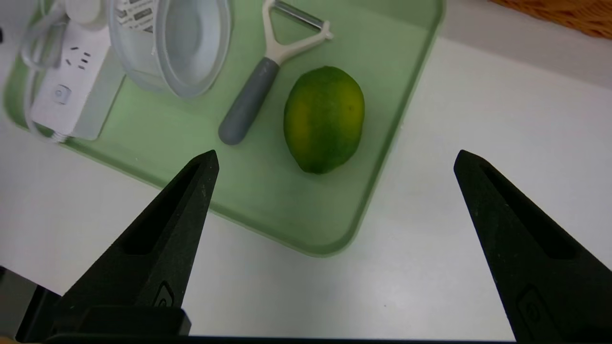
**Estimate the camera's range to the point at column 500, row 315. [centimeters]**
26.2 centimeters.

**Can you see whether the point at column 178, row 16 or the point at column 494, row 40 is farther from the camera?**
The point at column 494, row 40.

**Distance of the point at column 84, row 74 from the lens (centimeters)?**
28.2 centimeters.

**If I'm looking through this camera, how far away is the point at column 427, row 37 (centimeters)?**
27.8 centimeters.

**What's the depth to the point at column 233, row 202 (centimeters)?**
29.2 centimeters.

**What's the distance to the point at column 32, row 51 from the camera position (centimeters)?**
29.1 centimeters.

